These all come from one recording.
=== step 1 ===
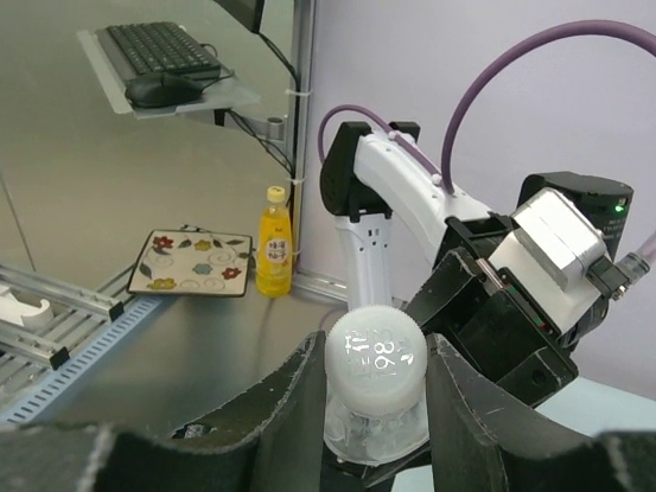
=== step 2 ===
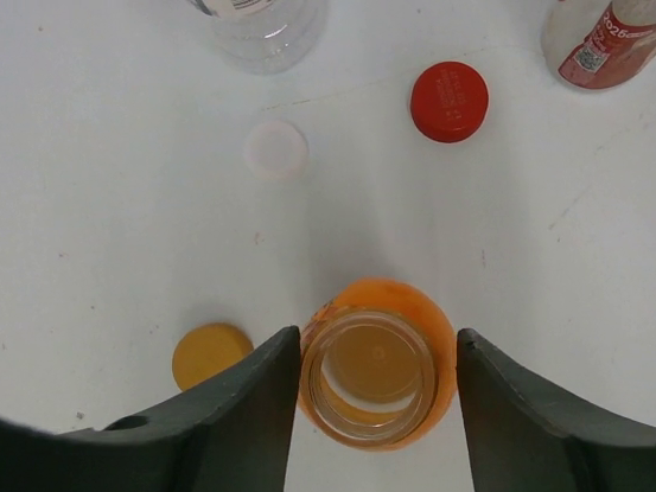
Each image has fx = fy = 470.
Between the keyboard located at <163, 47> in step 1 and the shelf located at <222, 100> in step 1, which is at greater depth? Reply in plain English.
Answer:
The keyboard is the farther one.
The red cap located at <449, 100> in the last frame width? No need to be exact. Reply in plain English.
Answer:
roughly 4 cm
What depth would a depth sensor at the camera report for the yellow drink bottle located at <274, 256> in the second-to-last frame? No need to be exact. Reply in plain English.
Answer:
I'd say 85 cm.
